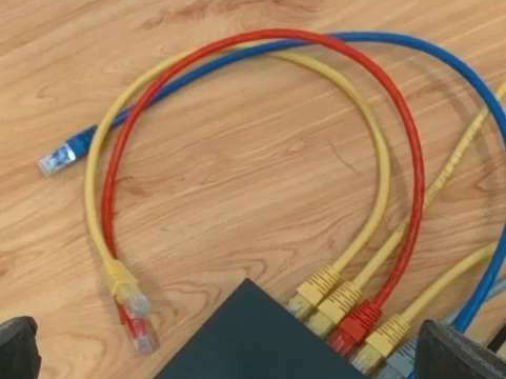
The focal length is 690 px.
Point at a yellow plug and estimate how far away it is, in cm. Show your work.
Position in the image: (324, 279)
Edge pixels: (290, 313), (334, 270)
Size in pixels = √((334 - 290)² + (313 - 270)²) = 62 px
Actual size ≈ 3.3 cm
Depth = focal length × actual size / size in pixels = 690 × 3.3 / 62 = 36.7 cm
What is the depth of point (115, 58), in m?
0.454
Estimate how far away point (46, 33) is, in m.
0.472
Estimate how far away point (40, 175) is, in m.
0.431
